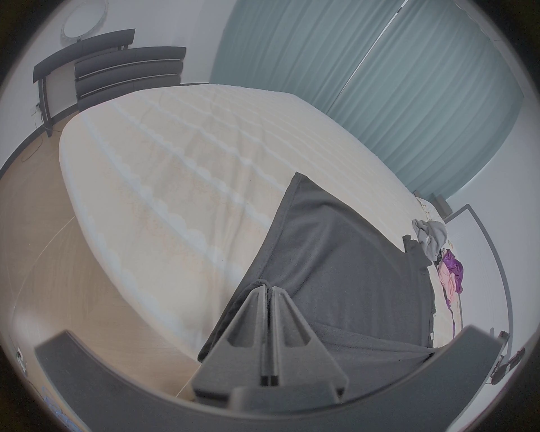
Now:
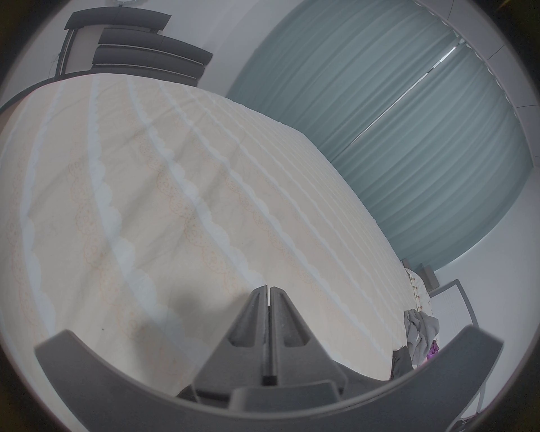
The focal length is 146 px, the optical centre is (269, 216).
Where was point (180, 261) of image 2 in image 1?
[266, 161]
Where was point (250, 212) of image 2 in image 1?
[283, 146]
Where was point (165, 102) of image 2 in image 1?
[204, 100]
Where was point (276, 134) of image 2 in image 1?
[276, 102]
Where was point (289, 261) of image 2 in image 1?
[309, 164]
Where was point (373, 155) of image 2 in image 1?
[363, 98]
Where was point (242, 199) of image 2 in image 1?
[277, 141]
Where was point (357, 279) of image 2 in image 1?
[356, 182]
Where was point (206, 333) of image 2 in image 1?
[285, 182]
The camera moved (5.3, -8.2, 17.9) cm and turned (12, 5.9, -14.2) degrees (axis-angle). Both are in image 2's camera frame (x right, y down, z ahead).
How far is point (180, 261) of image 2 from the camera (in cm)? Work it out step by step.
In image 1: (266, 161)
Lens distortion: too large to triangulate
Depth by eye ≈ 9.8 cm
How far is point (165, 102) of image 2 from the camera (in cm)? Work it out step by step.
In image 1: (204, 100)
Lens distortion: too large to triangulate
Depth by eye ≈ 19.3 cm
